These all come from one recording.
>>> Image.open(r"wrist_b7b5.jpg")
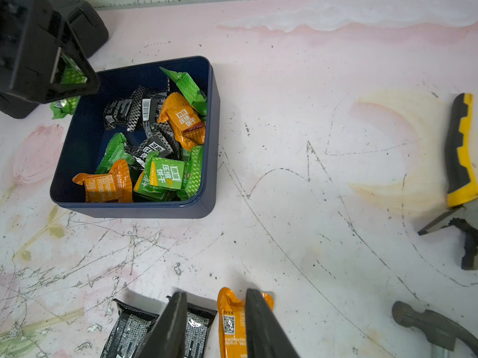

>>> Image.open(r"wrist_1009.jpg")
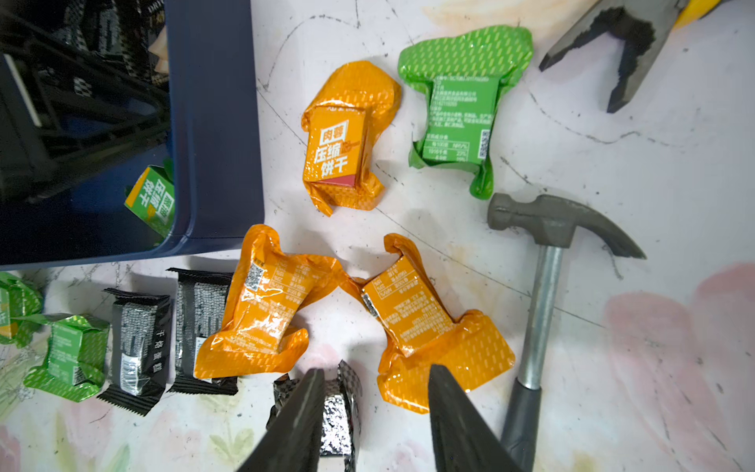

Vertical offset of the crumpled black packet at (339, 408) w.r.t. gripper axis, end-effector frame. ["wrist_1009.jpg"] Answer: down: 5.9 cm
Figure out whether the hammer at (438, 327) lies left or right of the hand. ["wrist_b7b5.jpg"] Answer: right
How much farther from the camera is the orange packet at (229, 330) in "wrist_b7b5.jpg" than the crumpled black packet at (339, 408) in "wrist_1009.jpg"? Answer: 4.0 cm
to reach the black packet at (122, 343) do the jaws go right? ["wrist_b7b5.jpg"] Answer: no
